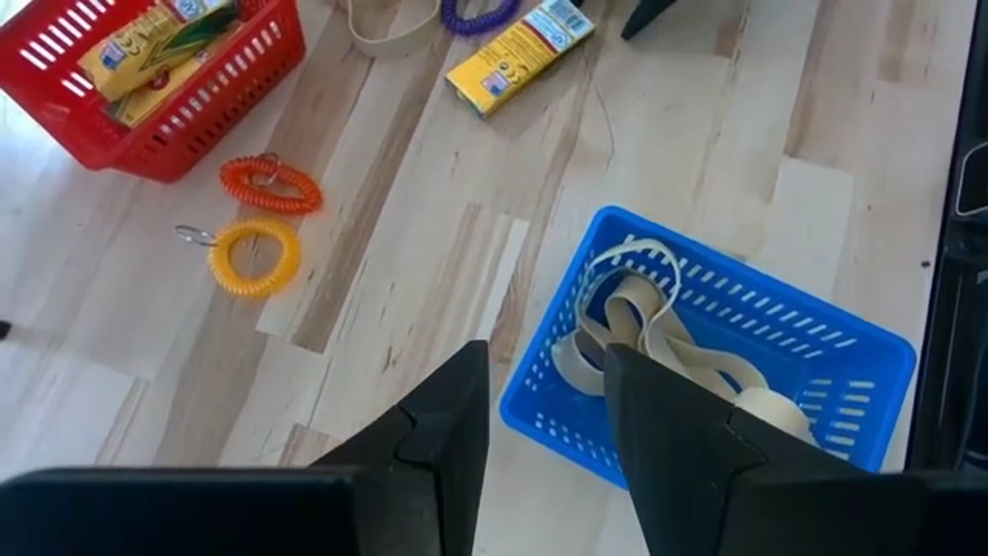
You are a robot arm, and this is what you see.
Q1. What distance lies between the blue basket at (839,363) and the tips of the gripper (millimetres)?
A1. 211 millimetres from the fingertips.

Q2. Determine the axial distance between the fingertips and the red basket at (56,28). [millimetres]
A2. Approximately 232 millimetres.

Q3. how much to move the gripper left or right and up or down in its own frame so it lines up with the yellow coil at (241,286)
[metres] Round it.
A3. The in-plane displacement from the gripper axis to the yellow coil at (241,286) amounts to 0.16 metres left and 0.05 metres down.

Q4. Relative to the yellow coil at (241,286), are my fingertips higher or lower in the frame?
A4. In the frame, the fingertips appear lower than the yellow coil at (241,286).

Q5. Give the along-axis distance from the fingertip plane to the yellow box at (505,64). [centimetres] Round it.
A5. 24 centimetres in the pointing direction.

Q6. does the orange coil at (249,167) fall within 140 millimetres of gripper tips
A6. no

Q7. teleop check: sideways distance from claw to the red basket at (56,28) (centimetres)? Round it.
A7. Just about 27 centimetres left.

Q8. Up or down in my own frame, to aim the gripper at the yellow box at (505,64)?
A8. In gripper coordinates, the vertical direction toward the yellow box at (505,64) is up.

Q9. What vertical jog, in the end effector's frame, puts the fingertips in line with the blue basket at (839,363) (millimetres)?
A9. The up/down move of the end effector in its own frame that lines it up with the blue basket at (839,363) is 67 millimetres down.

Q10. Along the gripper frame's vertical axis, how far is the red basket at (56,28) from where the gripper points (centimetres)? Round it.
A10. The TCP, moving up or down in the tool frame to center on the red basket at (56,28), needs to go 10 centimetres up.

